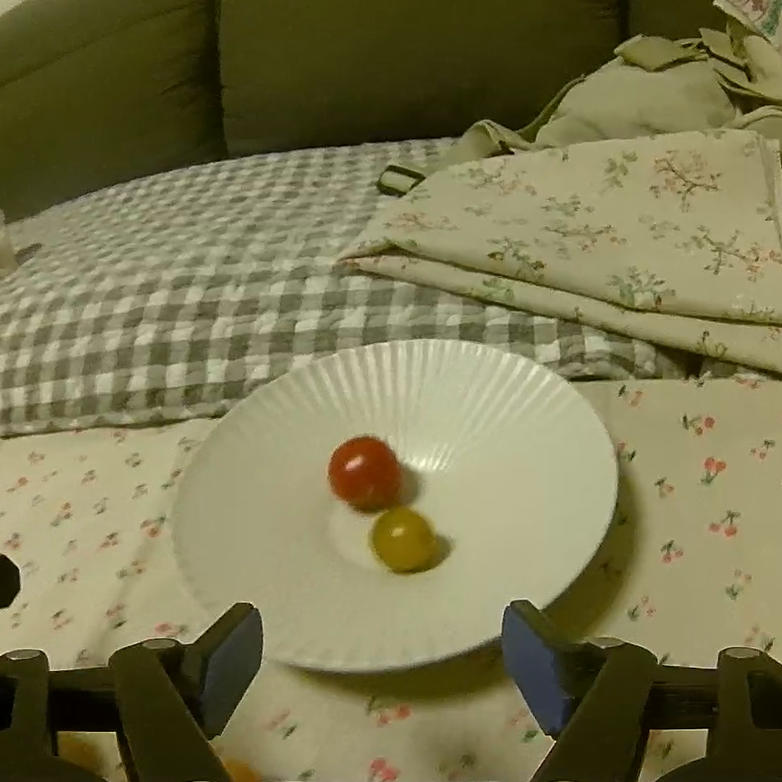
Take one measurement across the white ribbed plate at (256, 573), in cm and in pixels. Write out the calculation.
Actual size ≈ 20.6 cm
Edge pixels: (173, 543), (618, 469)
Size in pixels = sqrt((618 - 173)^2 + (543 - 469)^2) = 451 px
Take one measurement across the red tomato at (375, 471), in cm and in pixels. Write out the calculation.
Actual size ≈ 3.7 cm
Edge pixels: (330, 486), (401, 463)
Size in pixels = sqrt((401 - 330)^2 + (486 - 463)^2) = 75 px
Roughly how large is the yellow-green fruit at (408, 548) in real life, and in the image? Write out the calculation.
Actual size ≈ 3.3 cm
Edge pixels: (382, 513), (426, 571)
Size in pixels = sqrt((426 - 382)^2 + (571 - 513)^2) = 73 px
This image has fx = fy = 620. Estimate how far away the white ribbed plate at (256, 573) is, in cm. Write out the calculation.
Distance from the camera = focal length * actual size / size in pixels = 620 * 20.6 / 451 = 28.3 cm
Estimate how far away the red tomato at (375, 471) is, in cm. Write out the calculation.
Distance from the camera = focal length * actual size / size in pixels = 620 * 3.7 / 75 = 30.6 cm
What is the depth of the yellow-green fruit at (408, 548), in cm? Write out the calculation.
Distance from the camera = focal length * actual size / size in pixels = 620 * 3.3 / 73 = 28.0 cm
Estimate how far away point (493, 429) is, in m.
0.320
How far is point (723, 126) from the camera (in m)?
0.383
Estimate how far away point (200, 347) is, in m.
0.404
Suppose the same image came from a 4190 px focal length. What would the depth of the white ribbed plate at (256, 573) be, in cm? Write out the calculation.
Distance from the camera = focal length * actual size / size in pixels = 4190 * 20.6 / 451 = 191.4 cm
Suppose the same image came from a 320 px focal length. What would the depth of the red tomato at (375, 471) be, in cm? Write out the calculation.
Distance from the camera = focal length * actual size / size in pixels = 320 * 3.7 / 75 = 15.8 cm
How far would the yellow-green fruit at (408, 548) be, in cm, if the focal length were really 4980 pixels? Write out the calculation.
Distance from the camera = focal length * actual size / size in pixels = 4980 * 3.3 / 73 = 225.1 cm
